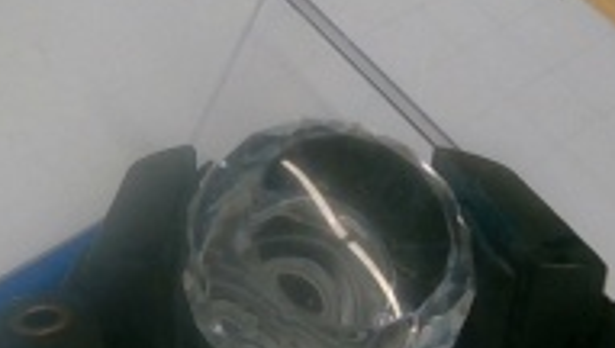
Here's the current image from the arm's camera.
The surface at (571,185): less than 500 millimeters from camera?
Yep

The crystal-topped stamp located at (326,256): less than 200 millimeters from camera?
Yep

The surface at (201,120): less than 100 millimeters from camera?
Nope

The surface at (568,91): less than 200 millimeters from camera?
Nope

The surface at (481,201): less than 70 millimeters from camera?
Nope

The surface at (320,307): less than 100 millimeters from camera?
Yep

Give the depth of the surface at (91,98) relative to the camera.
275 millimeters

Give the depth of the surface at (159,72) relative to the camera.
287 millimeters

